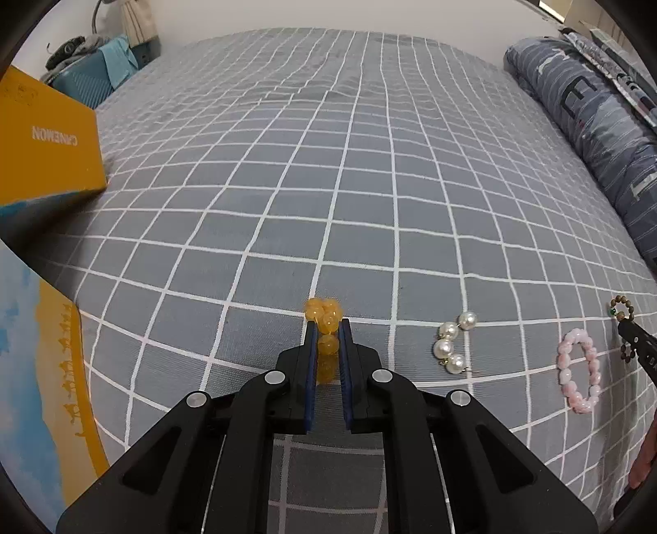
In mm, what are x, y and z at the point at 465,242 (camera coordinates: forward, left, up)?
(179, -110, 21)

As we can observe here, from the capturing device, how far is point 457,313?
146 millimetres

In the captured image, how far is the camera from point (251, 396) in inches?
2.56

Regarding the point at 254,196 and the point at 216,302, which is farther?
the point at 254,196

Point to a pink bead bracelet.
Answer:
(579,376)

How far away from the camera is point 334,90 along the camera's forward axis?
0.36 m

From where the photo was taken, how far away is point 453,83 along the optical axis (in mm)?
446

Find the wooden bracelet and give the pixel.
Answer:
(621, 314)

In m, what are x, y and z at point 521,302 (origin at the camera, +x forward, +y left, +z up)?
(0.150, -0.148, -0.024)

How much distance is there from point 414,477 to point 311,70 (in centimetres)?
62.4

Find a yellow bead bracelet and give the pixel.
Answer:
[325,318]

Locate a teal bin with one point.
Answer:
[88, 82]

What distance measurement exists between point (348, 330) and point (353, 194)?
0.430ft

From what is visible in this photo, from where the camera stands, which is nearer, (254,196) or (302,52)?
(254,196)

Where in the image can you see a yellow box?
[45, 144]

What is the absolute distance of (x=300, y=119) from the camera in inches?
11.31

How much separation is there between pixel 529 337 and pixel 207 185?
29.7 centimetres

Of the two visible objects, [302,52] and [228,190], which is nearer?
[228,190]

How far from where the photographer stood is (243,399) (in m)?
0.06

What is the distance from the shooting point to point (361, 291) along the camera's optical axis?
0.15 metres

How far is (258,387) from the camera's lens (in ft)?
0.23

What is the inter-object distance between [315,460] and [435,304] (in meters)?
0.12
